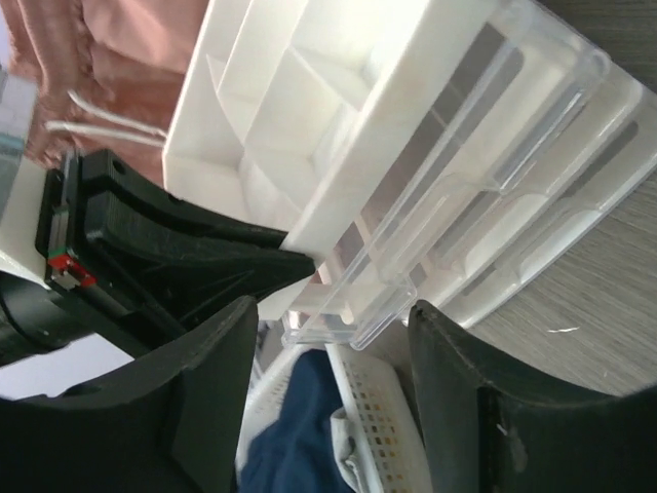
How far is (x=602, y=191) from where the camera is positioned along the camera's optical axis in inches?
12.06

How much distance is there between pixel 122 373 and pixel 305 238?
16.2 cm

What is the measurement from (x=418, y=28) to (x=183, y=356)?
0.502ft

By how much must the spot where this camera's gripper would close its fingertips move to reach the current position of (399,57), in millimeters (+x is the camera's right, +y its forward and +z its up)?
(29, 34, 98)

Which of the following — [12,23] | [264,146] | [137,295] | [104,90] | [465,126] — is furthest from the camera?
[104,90]

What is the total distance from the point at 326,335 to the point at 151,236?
0.557 feet

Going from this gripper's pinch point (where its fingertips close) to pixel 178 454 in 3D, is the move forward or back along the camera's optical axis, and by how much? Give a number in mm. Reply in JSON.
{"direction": "back", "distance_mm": 69}

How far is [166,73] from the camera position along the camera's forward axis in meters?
0.37

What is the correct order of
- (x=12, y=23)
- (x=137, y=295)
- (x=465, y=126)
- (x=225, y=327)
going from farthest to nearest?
(x=12, y=23) → (x=465, y=126) → (x=137, y=295) → (x=225, y=327)

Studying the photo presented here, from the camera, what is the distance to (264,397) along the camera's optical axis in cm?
52.1

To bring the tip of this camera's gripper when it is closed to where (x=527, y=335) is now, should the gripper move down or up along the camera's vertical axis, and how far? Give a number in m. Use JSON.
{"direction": "down", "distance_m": 0.053}

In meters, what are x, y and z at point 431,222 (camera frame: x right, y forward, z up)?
(0.065, 0.277, 0.015)

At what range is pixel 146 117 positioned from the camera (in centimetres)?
40.1

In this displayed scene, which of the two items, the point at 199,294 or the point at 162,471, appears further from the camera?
the point at 199,294

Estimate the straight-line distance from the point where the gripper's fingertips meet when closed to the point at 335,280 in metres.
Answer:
0.15

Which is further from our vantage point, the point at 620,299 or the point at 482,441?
the point at 620,299

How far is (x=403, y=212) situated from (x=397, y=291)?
8.4 centimetres

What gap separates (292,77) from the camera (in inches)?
9.31

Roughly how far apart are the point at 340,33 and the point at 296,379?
319 millimetres

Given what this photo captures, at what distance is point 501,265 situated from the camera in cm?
36.1

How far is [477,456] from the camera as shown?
7.8cm

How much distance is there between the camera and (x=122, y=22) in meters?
0.30

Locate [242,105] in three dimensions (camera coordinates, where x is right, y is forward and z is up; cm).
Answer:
(-5.4, 28.4, 9.0)

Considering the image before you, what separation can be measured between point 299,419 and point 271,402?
113 mm

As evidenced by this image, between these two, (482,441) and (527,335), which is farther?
(527,335)

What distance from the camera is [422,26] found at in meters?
0.17

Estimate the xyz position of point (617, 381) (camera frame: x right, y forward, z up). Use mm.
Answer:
(198, 295, -92)
